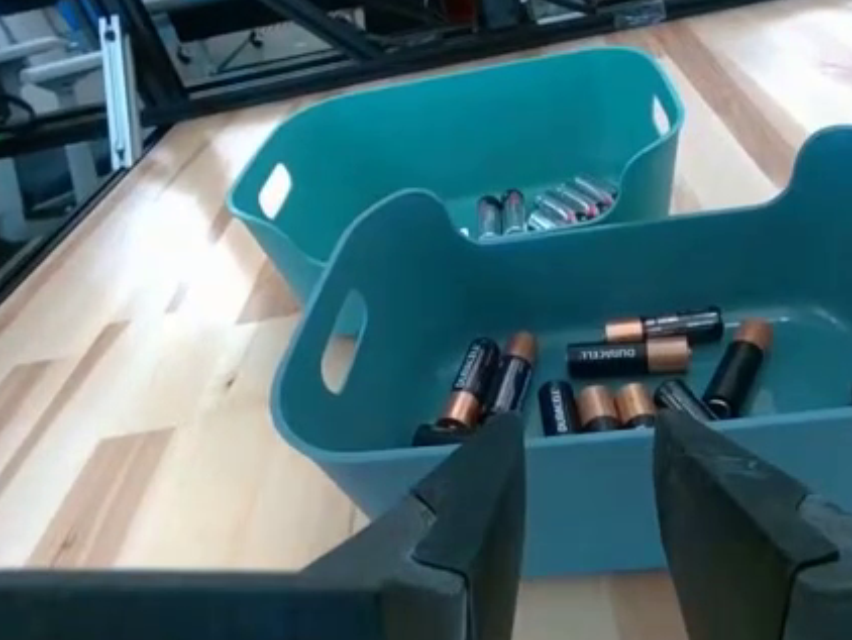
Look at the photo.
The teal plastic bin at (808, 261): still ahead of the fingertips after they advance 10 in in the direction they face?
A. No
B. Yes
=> A
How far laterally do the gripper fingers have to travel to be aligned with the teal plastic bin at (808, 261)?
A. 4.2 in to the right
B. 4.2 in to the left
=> A
